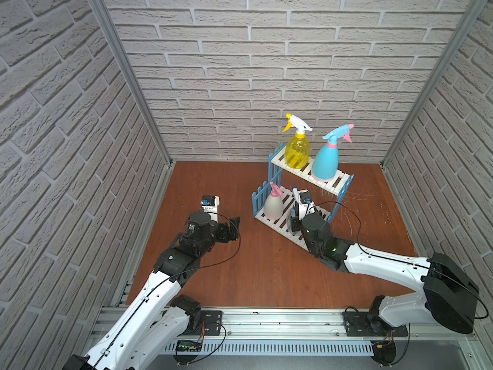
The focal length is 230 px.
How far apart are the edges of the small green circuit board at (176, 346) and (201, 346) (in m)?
0.087
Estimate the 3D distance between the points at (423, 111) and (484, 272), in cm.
64.8
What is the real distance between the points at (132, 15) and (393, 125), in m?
1.142
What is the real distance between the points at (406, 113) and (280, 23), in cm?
68.9
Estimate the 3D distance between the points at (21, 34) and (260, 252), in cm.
89.9
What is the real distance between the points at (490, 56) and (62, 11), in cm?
122.2
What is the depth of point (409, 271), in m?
0.470
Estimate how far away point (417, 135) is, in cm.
101.7
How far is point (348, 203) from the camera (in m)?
1.069
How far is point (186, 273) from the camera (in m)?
0.523
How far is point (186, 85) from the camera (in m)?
0.945
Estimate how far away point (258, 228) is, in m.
0.972
